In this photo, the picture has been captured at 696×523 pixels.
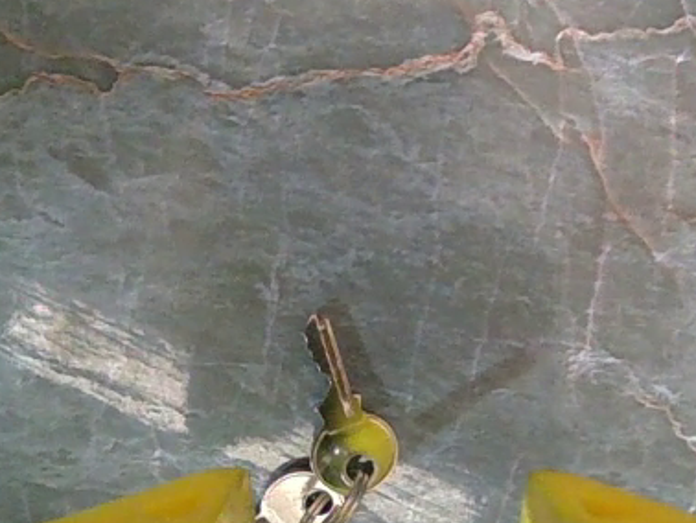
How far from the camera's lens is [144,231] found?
112 millimetres

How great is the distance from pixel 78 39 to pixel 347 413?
0.069 meters

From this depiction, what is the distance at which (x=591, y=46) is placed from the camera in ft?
0.337

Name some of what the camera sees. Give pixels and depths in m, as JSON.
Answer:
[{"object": "key", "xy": [334, 382], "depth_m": 0.115}]

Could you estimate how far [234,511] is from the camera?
85 mm

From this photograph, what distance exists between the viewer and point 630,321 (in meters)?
0.113

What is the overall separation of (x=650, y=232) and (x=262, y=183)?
0.060 meters

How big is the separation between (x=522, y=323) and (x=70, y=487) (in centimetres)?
7.9

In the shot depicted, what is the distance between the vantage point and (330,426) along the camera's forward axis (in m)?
0.117

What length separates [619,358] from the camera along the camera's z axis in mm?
115

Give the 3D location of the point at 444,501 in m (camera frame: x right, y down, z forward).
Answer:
(0.016, 0.040, 0.121)

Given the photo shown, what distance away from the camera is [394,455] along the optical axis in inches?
4.65

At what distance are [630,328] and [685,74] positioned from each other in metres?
0.040

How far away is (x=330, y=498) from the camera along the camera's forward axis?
0.119 meters

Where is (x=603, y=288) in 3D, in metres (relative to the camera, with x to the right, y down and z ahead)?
(0.040, 0.004, 0.112)
